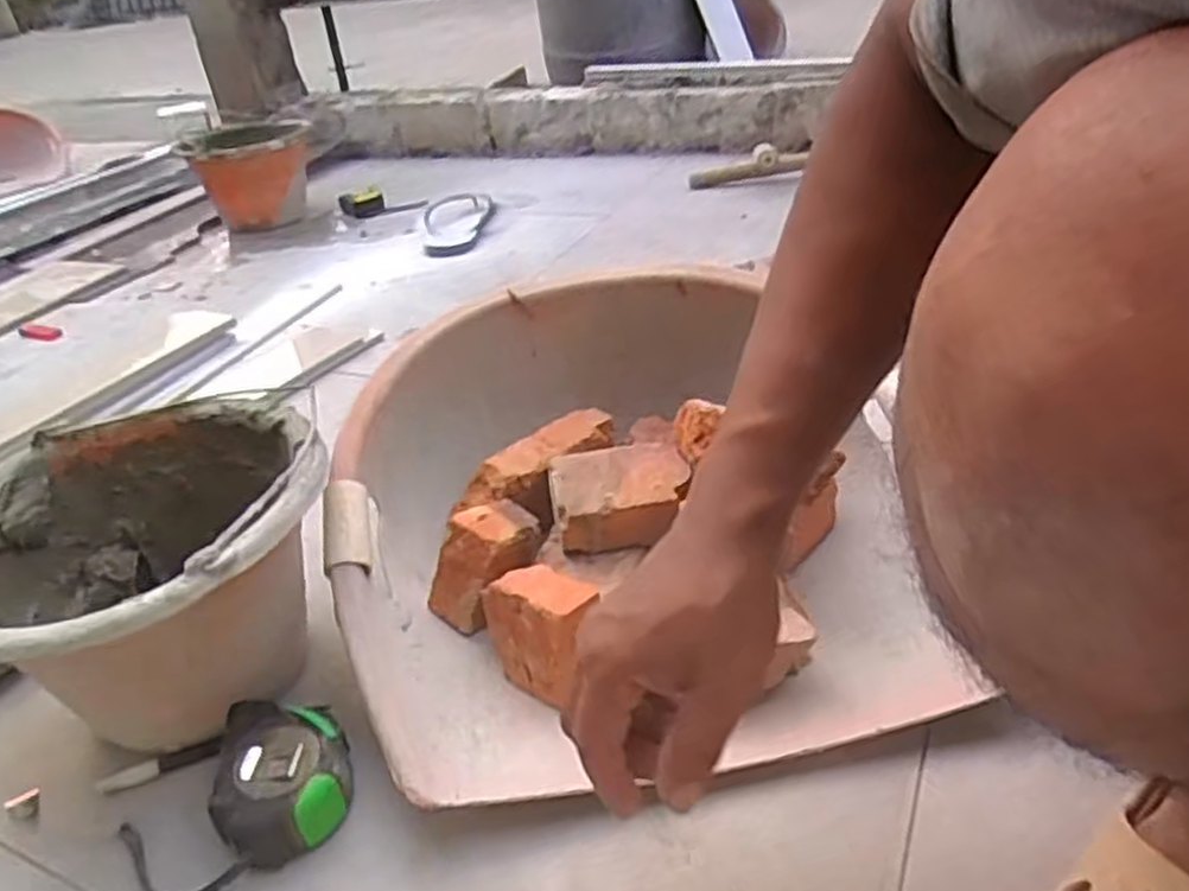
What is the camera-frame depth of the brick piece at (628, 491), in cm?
65.5
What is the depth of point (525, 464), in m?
0.686
